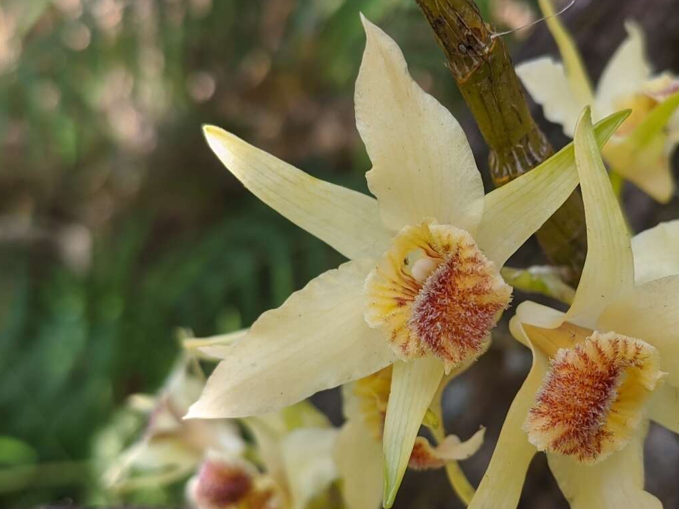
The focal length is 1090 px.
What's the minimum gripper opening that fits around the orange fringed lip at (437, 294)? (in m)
about 0.017 meters
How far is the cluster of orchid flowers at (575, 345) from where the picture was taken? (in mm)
about 129 millimeters
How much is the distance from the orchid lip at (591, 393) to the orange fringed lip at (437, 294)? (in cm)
about 2.1 centimeters
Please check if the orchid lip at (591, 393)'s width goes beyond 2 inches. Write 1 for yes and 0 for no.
0
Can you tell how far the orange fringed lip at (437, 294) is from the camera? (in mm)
about 125 millimeters
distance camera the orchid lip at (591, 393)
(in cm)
about 12.6 centimeters
